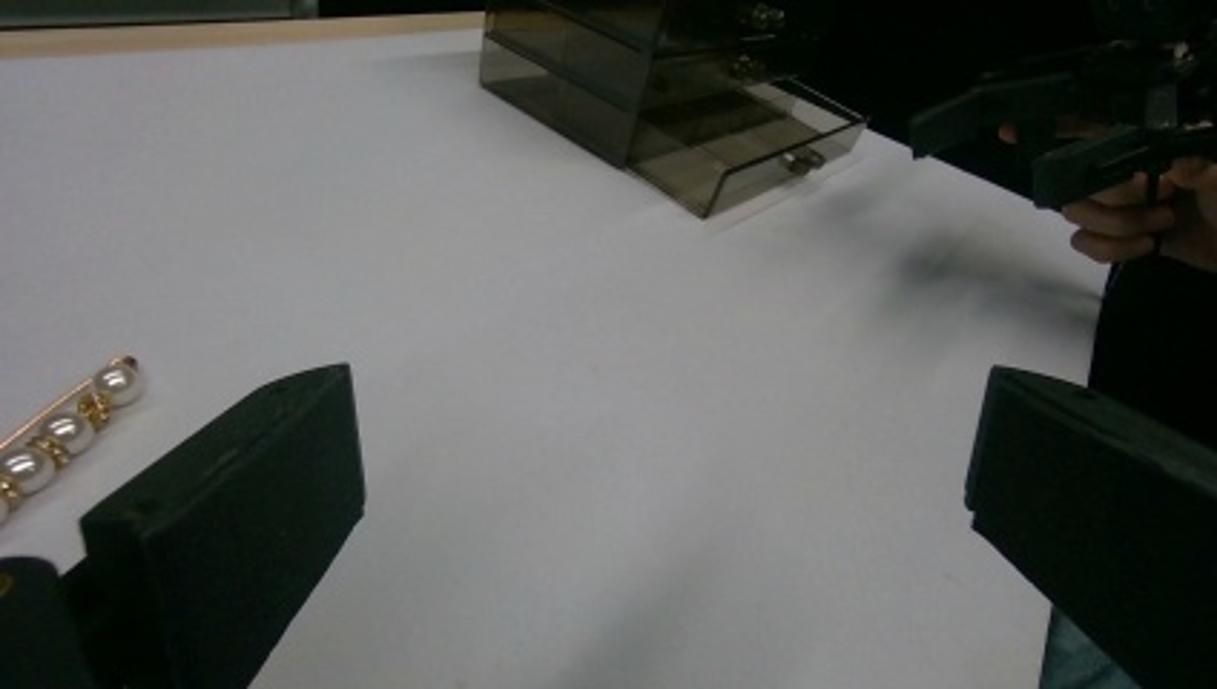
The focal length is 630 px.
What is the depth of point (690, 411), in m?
0.244
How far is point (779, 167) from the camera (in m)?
0.400
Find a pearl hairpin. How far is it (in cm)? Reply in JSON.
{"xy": [55, 434], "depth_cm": 16.9}
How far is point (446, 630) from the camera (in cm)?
16.3
